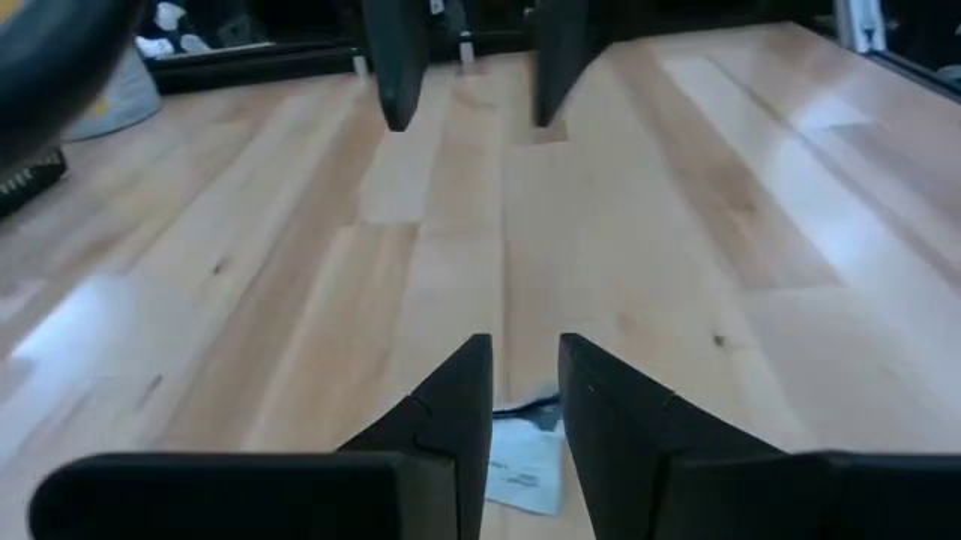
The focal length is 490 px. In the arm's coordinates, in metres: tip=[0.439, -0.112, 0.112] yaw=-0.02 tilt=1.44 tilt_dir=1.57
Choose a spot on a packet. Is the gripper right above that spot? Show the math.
Packet: pixel (524, 459)
Where the gripper would land: (536, 511)
Error right in the image ≈ -0.002 m
Error up in the image ≈ 0.015 m
Image right, in the arm's axes = (cos(yaw), sin(yaw)) = (cos(-0.02), sin(-0.02)) = (1.000, -0.020)
Image up, in the arm's axes = (-sin(yaw), cos(yaw)) = (0.020, 1.000)
Move = error right × image right + error up × image up = -0.002 × (1.000, -0.020) + 0.015 × (0.020, 1.000) = (-0.002, 0.015) m
Target = tip + move = (0.439, -0.112) + (-0.002, 0.015) = (0.437, -0.097) m
Length of the move = √((-0.002)² + 0.015²) = 0.015 m
Lined up (within 0.02 m)? 0.015 < 0.02, so yes
